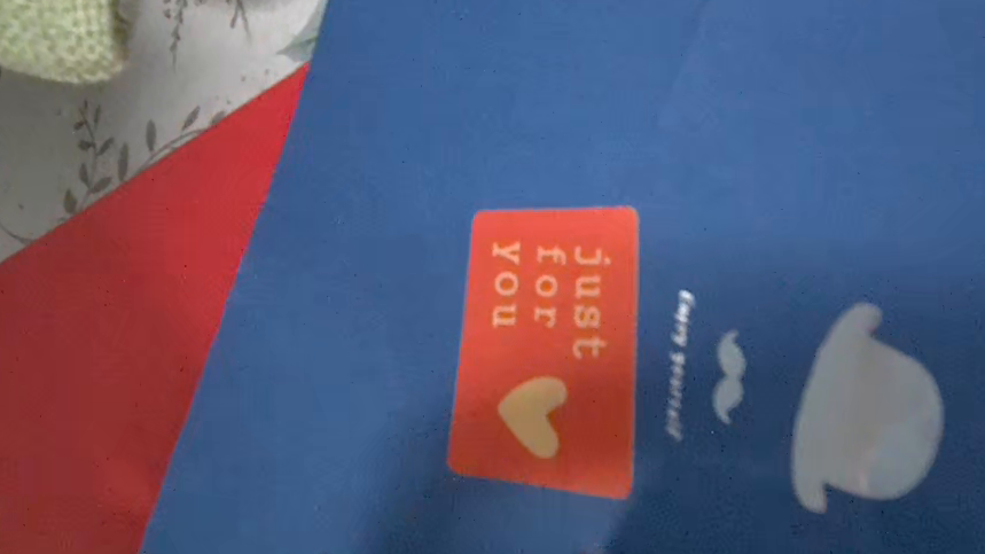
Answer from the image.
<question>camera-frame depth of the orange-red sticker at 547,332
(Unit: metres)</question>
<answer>About 0.111 m.</answer>
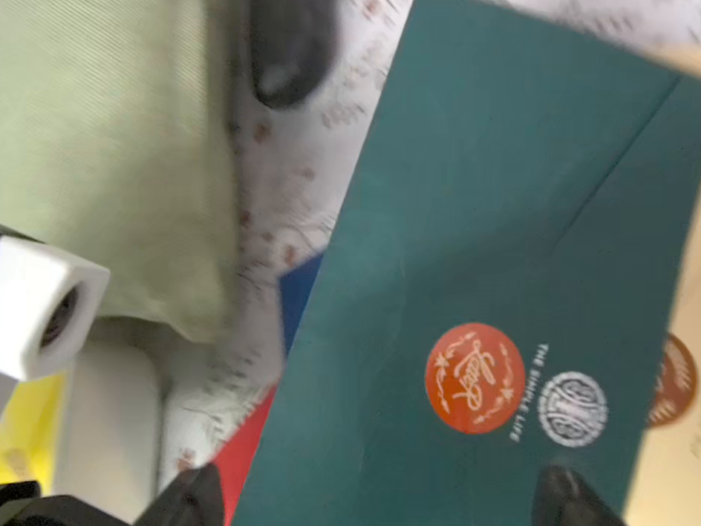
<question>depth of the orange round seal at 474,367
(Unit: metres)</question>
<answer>About 0.139 m.</answer>
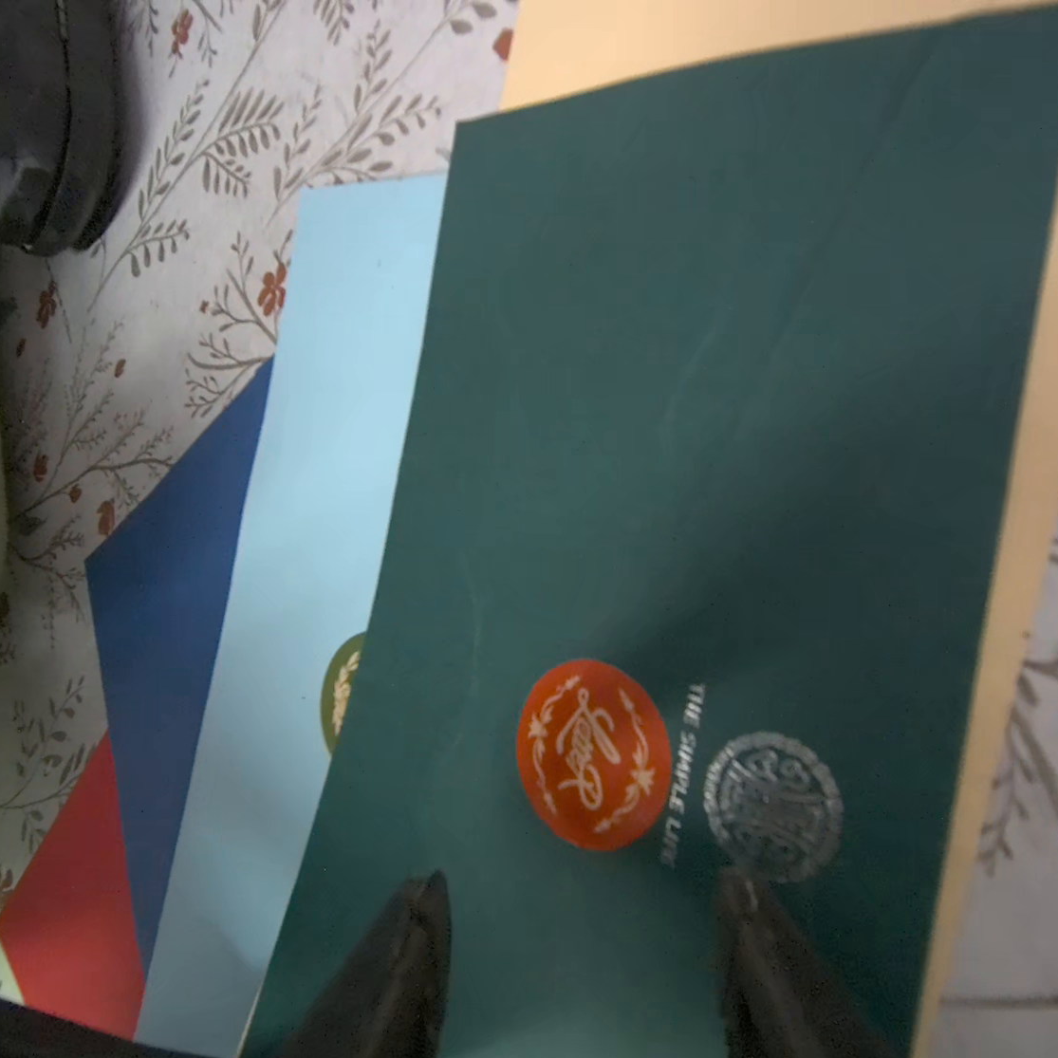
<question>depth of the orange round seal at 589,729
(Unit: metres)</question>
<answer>About 0.108 m.</answer>
